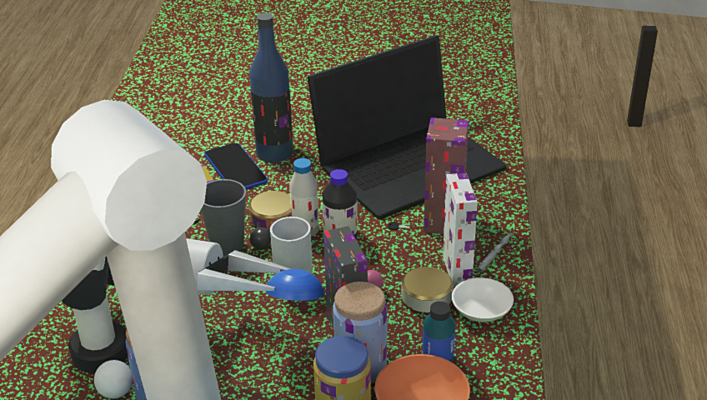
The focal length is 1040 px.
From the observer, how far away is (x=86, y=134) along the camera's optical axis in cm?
99.7

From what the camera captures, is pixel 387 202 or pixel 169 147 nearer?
pixel 169 147

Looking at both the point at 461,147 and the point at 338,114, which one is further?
the point at 338,114

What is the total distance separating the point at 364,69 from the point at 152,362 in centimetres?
102.5

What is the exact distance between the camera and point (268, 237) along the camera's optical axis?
1834 mm

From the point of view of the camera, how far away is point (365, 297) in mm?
1521

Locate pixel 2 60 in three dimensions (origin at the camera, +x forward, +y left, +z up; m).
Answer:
(3.816, 1.288, 0.512)

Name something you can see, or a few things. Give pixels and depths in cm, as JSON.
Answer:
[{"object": "ball", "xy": [113, 379], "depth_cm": 153.3}]

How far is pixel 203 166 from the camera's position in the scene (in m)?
1.993

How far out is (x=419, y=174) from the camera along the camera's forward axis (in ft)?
6.620

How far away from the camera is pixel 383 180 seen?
2002 mm

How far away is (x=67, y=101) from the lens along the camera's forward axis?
3566 mm

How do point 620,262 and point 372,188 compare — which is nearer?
point 372,188

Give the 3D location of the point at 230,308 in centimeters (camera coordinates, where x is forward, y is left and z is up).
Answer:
(172.8, 20.4, -18.1)

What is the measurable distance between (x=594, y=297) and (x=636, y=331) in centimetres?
15.0

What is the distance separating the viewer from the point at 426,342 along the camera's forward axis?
5.199 ft

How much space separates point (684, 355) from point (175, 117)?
133.9 centimetres

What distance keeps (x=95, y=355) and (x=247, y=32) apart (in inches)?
46.02
